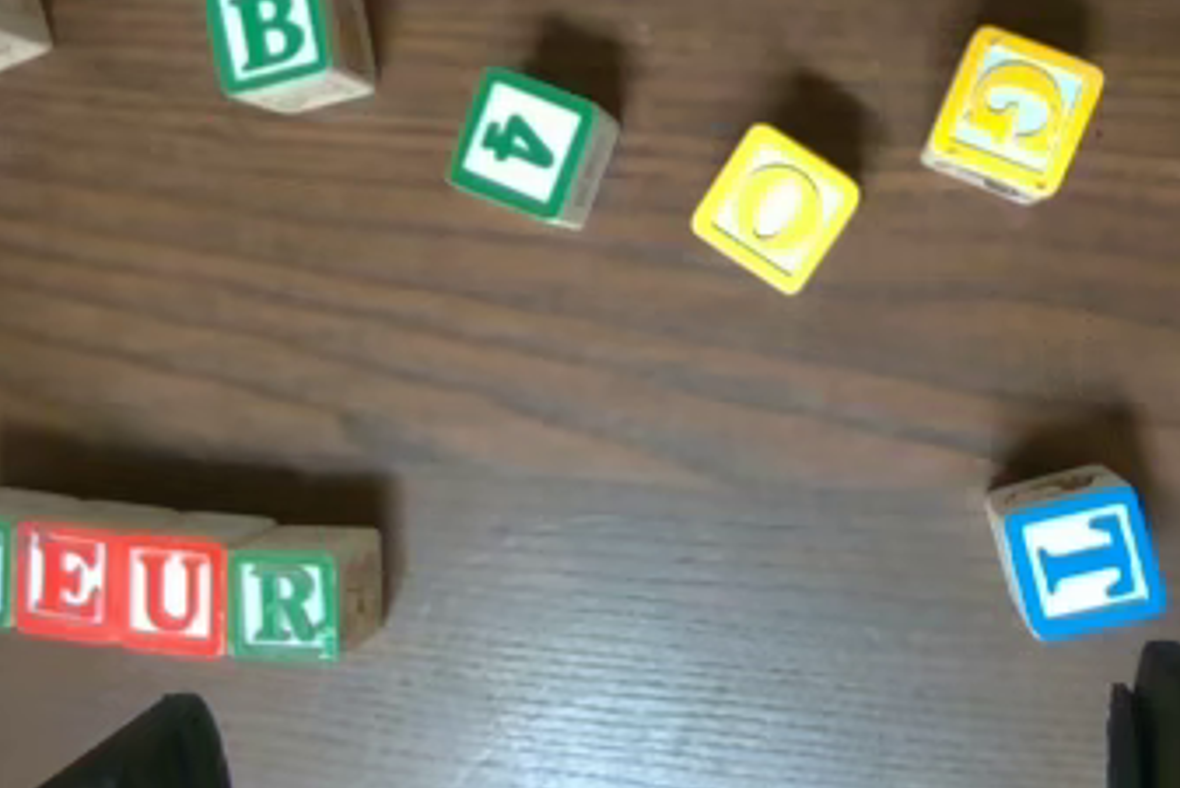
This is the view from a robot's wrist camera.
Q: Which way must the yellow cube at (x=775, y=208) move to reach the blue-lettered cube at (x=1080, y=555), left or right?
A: right
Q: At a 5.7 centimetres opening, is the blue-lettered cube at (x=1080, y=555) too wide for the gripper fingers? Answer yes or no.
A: no
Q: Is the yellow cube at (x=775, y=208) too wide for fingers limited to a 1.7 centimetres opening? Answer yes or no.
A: yes
